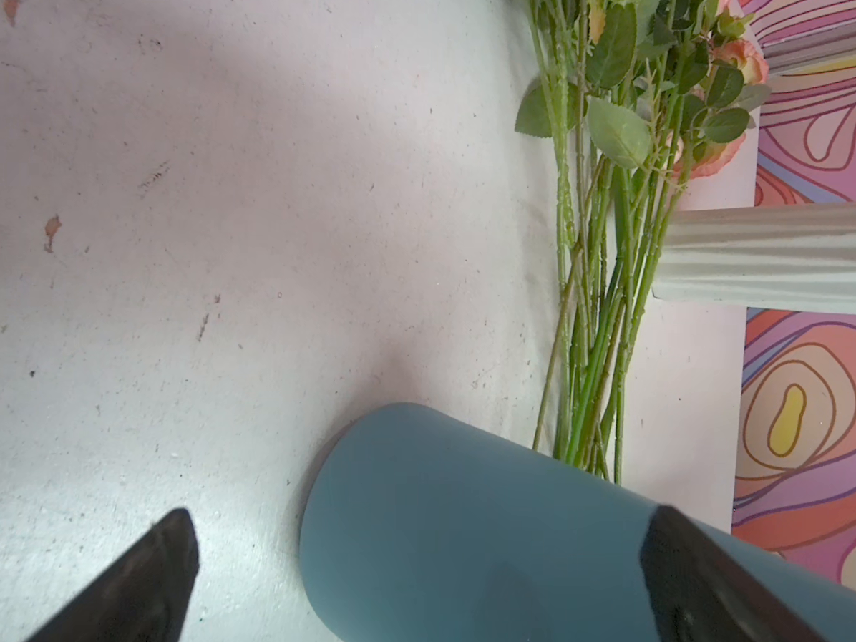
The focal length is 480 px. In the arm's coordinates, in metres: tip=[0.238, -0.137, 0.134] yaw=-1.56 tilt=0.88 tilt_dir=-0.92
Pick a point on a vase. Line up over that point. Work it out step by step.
Vase: pixel (472, 572)
Spot straight below the gripper: (197, 408)
Gap right in the image ≈ 0.050 m
Gap up in the image ≈ -0.039 m
Image right, in the arm's axes = (cos(yaw), sin(yaw)) = (cos(-1.56), sin(-1.56)) = (0.011, -1.000)
Image up, in the arm's axes = (-sin(yaw), cos(yaw)) = (1.000, 0.011)
Move = gap right × image right + gap up × image up = 0.050 × (0.011, -1.000) + (-0.039) × (1.000, 0.011) = (-0.038, -0.050) m
Goal = tip + move = (0.238, -0.137) + (-0.038, -0.050) = (0.200, -0.187) m
Distance to move = √((-0.038)² + (-0.050)²) = 0.063 m
Already lined up (within 0.02 m)? 0.063 ≥ 0.02, so no
